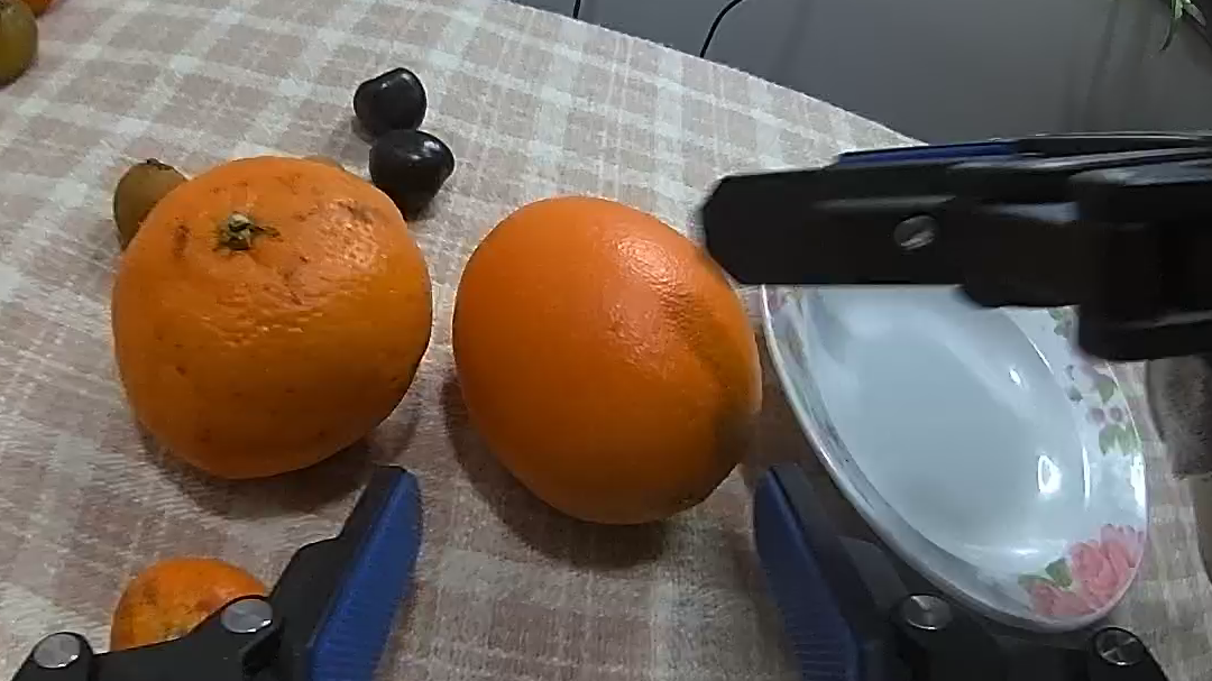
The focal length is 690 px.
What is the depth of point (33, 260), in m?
0.150
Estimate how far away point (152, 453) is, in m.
0.135
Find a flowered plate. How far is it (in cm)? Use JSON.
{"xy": [988, 449], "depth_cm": 21.8}
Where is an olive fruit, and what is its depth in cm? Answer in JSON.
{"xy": [389, 100], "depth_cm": 21.7}
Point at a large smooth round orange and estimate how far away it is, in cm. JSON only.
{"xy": [607, 368], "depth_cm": 12.7}
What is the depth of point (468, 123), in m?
0.247
